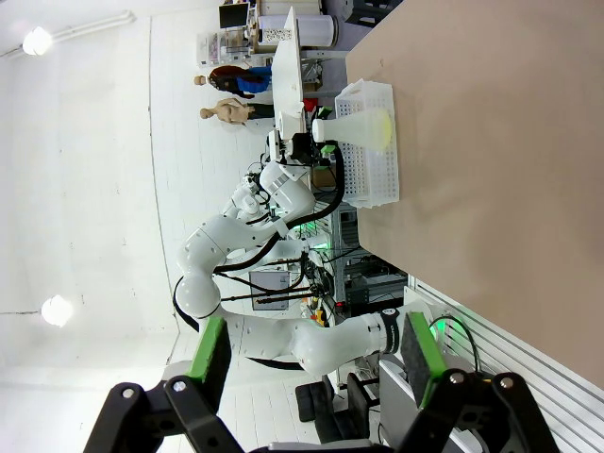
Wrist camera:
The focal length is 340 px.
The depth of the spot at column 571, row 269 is 12.3 inches.
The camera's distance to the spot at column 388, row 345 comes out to 34.1 inches.
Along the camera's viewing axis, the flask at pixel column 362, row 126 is 27.8 inches out.
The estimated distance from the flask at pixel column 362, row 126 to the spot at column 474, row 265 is 14.8 inches.
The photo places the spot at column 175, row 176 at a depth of 175.1 inches.
